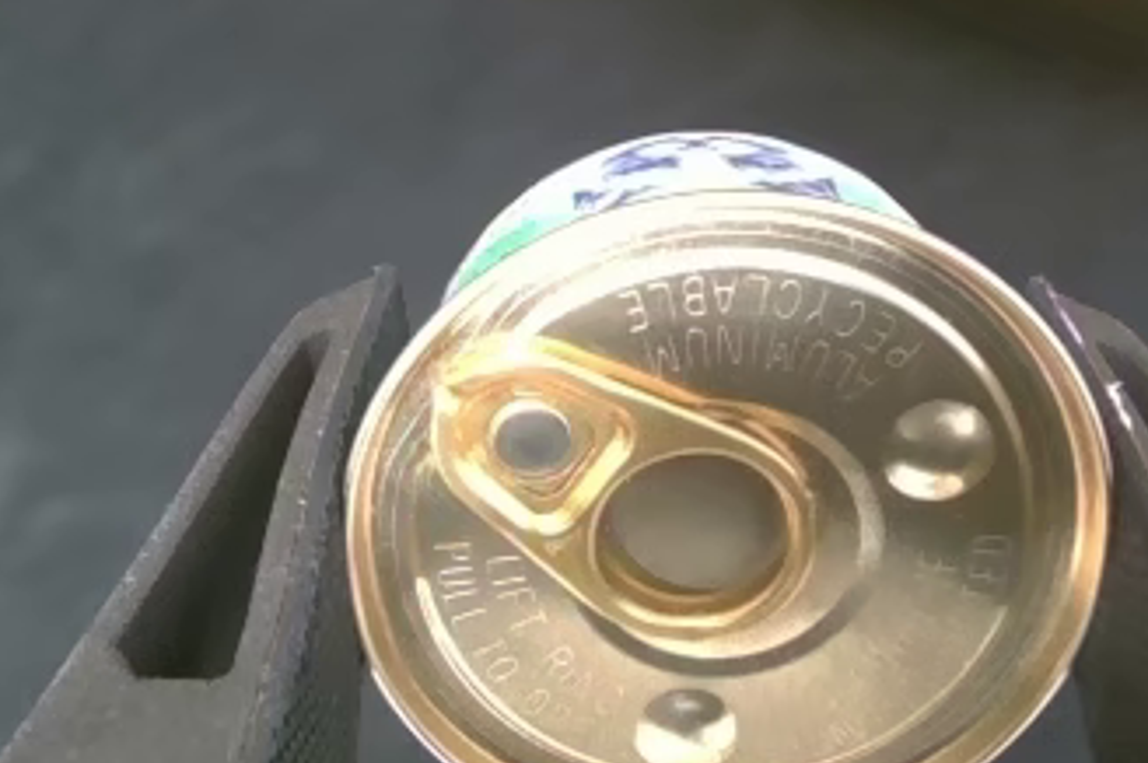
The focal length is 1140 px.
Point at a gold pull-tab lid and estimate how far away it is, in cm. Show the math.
Position in the image: (726, 551)
Edges: (348, 523), (1104, 523)
Size in the image = 1104 - 348 = 756 px
Physical size ≈ 6.4 cm
Depth = focal length * physical size / size in the image = 1140 * 6.4 / 756 = 9.7 cm
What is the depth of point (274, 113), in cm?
18.6
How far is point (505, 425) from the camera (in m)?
0.094
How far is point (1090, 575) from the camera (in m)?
0.097
